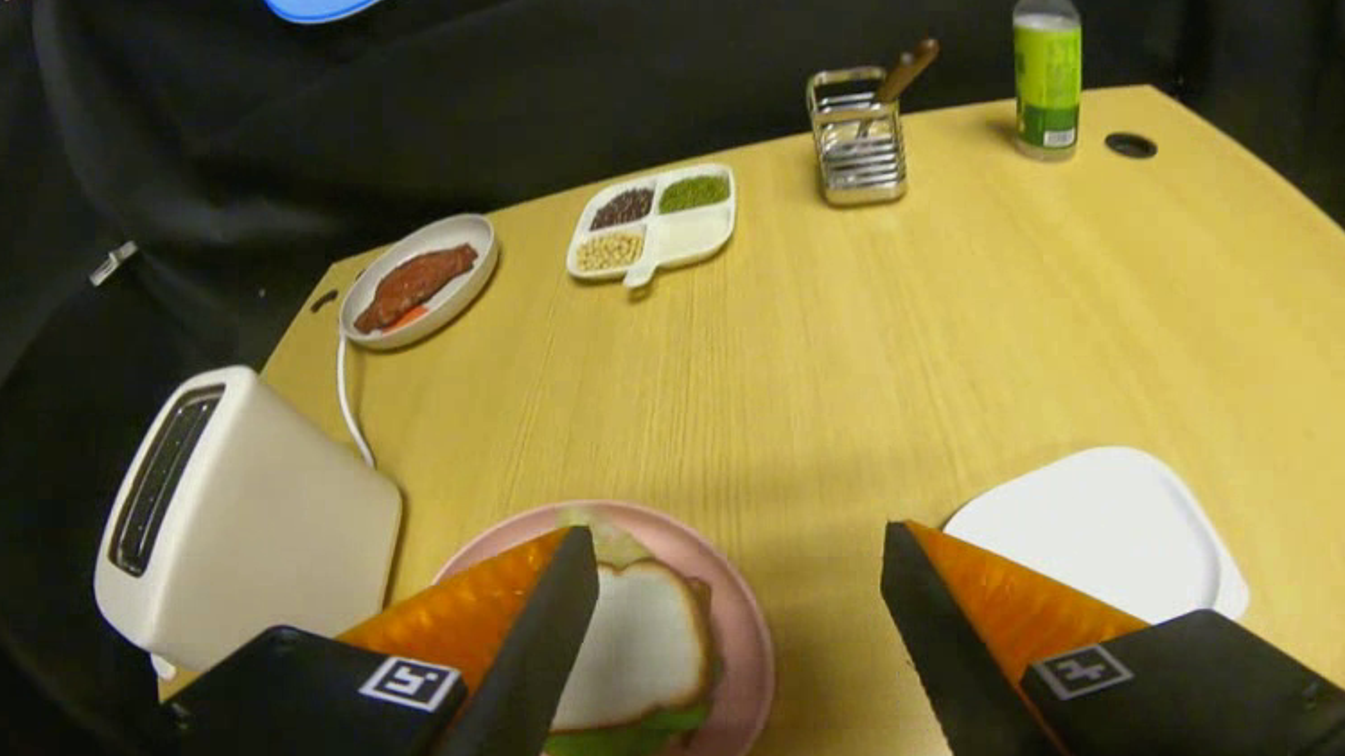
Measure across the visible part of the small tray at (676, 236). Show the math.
True size ≈ 16.1 cm
Opposite edges: (567, 250), (734, 208)
Size in the image = √((734 − 567)² + (250 − 208)²) = 172 px
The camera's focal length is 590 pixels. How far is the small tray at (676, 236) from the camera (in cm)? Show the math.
Distance from the camera = focal length × true size ÷ size in the image = 590 × 16.1 ÷ 172 = 55.2 cm
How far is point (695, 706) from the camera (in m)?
0.204
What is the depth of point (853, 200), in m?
0.500
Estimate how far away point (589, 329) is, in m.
0.457
